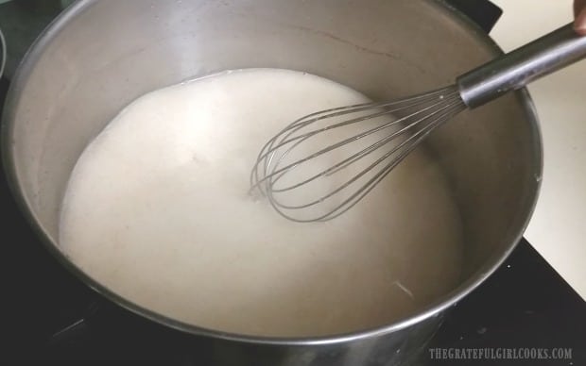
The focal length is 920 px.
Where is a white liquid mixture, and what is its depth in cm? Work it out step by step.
Location: (236, 241)
Opposite edges: (72, 176), (457, 267)
Size in pixels = √((457 - 72)² + (267 - 176)²) = 396 px
True size ≈ 22.0 cm
Distance = focal length · true size / size in pixels = 920 · 22.0 / 396 = 51.1 cm
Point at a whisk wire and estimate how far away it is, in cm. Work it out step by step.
Location: (298, 133)
Opposite edges: (250, 191), (460, 99)
Size in pixels = √((460 - 250)² + (191 - 99)²) = 229 px
True size ≈ 13.1 cm
Distance = focal length · true size / size in pixels = 920 · 13.1 / 229 = 52.6 cm
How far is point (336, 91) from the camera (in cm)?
57.8
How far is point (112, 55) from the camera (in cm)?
51.6
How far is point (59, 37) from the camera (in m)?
0.461
